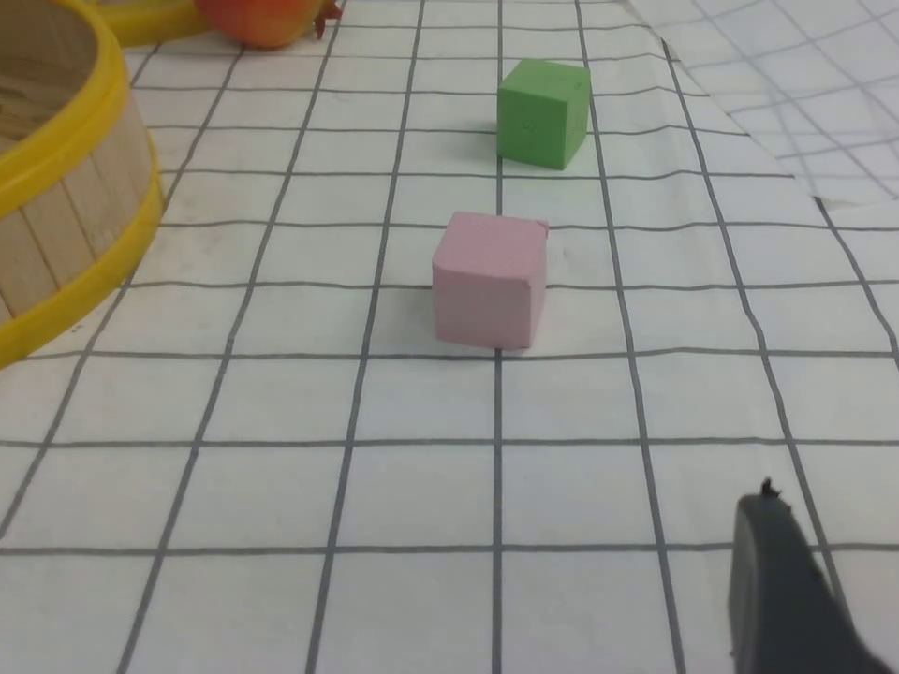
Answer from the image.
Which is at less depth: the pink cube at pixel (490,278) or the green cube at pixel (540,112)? pink cube
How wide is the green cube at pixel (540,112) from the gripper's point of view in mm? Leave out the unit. 43
